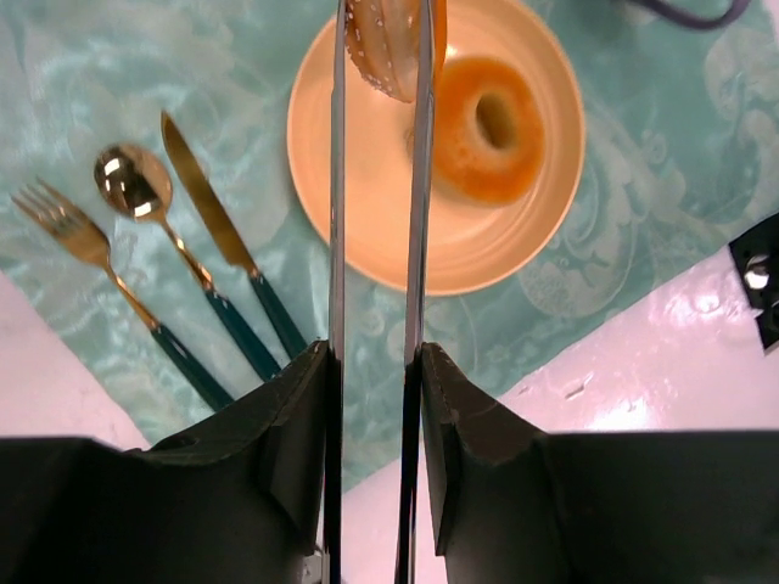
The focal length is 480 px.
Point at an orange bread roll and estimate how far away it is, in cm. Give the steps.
Location: (488, 139)
Edge pixels: (486, 202), (492, 59)
Size in the image = √((492 - 486)² + (202 - 59)²) = 143 px
Physical size ≈ 8.8 cm
Depth = focal length · physical size / size in the image = 480 · 8.8 / 143 = 29.5 cm
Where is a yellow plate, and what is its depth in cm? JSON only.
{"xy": [477, 243], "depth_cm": 33.7}
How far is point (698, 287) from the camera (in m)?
0.389
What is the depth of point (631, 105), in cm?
35.0
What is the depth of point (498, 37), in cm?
31.2
